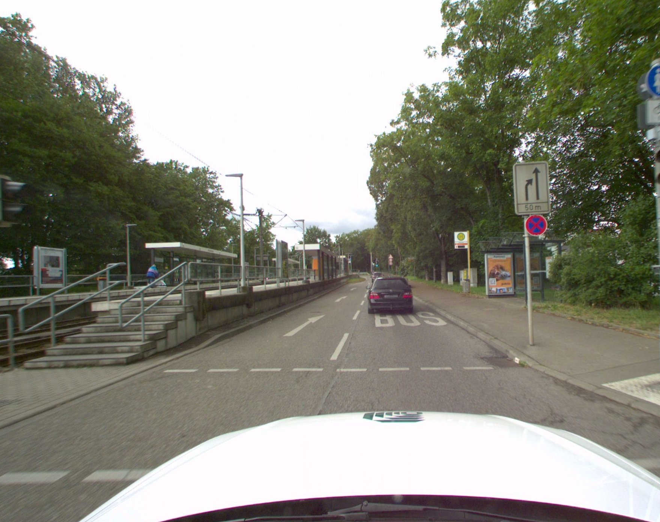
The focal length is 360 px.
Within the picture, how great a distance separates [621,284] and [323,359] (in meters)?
8.83

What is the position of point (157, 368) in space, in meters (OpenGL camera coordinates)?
(-2.82, -1.79, -6.61)

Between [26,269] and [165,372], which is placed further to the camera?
[26,269]

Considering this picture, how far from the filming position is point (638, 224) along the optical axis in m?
9.72

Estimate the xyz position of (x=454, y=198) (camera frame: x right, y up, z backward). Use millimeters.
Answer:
(8093, 3936, -22488)

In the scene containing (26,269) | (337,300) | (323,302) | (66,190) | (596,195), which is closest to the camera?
(596,195)

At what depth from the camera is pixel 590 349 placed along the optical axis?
589 centimetres

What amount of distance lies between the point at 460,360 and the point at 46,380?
651 cm

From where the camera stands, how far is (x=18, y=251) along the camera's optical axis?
31.8m

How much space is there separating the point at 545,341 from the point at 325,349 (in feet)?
14.9

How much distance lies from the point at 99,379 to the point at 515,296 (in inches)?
644

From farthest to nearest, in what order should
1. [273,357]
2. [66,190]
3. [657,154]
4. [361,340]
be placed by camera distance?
[66,190]
[361,340]
[273,357]
[657,154]

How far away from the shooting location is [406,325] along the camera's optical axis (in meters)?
10.5

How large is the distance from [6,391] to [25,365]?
3.42m

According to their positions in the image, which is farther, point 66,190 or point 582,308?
point 66,190

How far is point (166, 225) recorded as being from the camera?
48.4 meters

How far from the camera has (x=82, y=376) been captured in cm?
627

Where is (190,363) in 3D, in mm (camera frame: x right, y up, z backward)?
(-2393, -1807, -6886)

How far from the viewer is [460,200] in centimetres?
2106

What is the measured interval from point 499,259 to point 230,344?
13.4 m

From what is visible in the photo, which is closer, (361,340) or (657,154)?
(657,154)

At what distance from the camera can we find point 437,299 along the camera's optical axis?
18.6m

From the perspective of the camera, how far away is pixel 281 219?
110ft
